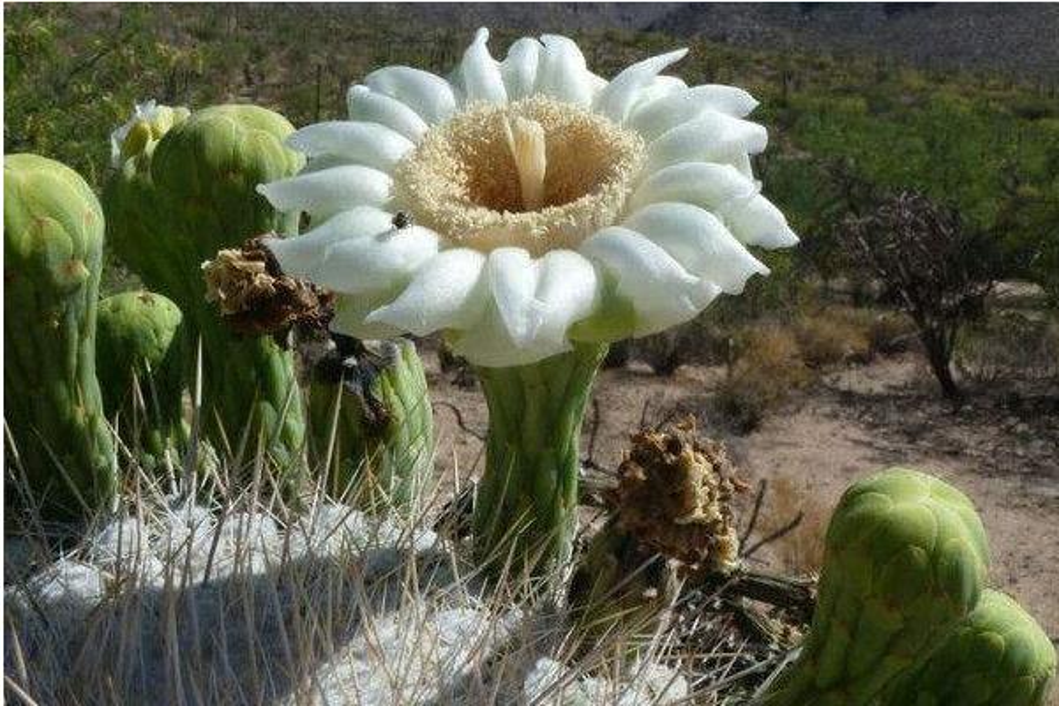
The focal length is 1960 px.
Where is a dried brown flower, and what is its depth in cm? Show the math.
Location: (678, 496)
Opposite edges: (643, 431), (721, 569)
Span in the image = √((721 − 643)² + (569 − 431)²) = 159 px
Physical span ≈ 2.5 cm
Distance = focal length × physical span / span in the image = 1960 × 2.5 / 159 = 30.8 cm
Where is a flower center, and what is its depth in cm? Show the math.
Location: (519, 175)
Opposite edges: (394, 187), (641, 163)
Span in the image = √((641 − 394)² + (187 − 163)²) = 248 px
Physical span ≈ 4.0 cm
Distance = focal length × physical span / span in the image = 1960 × 4.0 / 248 = 31.6 cm
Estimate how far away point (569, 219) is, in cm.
29.9
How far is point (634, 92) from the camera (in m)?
0.33
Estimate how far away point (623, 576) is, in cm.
31.3
